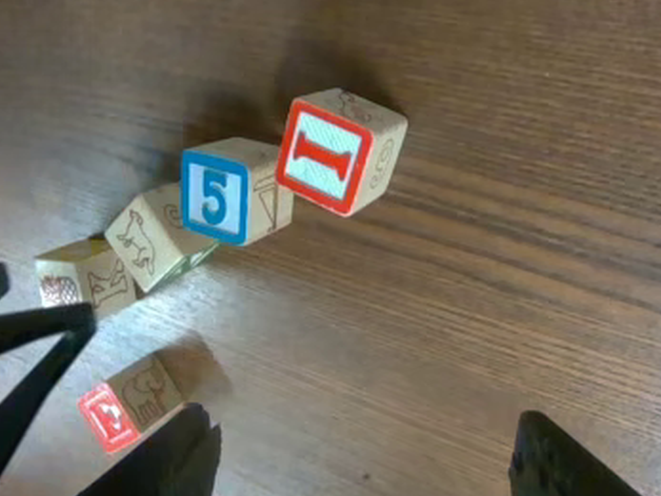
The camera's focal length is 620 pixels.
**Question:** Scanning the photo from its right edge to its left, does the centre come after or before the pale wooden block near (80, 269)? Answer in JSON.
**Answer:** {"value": "before"}

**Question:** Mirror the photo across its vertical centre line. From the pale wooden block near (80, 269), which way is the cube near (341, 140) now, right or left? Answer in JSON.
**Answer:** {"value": "left"}

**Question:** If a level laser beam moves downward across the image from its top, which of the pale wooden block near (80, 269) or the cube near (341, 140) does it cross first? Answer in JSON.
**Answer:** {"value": "the cube"}

